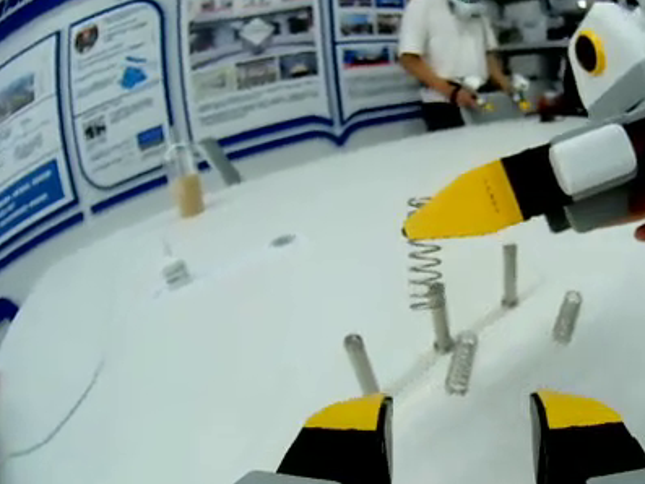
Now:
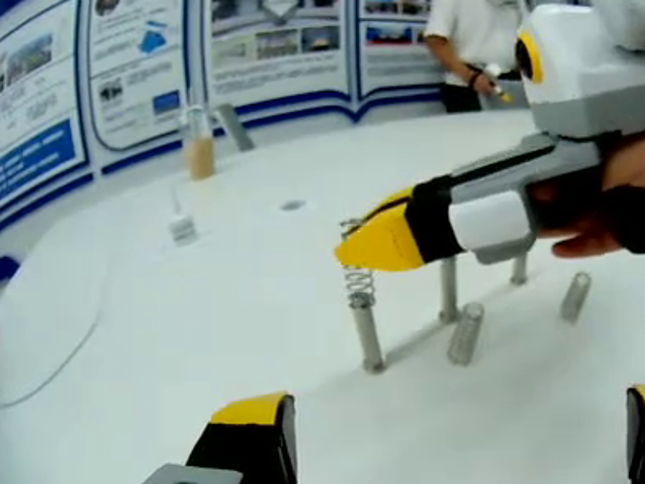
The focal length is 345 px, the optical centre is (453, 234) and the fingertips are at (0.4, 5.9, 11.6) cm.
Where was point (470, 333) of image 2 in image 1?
[465, 361]
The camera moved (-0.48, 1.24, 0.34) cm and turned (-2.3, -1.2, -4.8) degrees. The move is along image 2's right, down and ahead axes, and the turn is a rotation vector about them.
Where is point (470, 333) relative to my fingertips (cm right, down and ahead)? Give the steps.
Match in image 1: (465, 361)
Lens distortion: too large to triangulate
Depth ≈ 23.2 cm
Right of the camera ≈ 1.1 cm
Down from the camera ≈ 6.9 cm
Offset = (right, down, depth) - fingertips = (1.1, 6.9, 23.2) - (0.4, 5.9, 11.6) = (0.7, 1.0, 11.6) cm
Would closing now pinch that exact spot? no
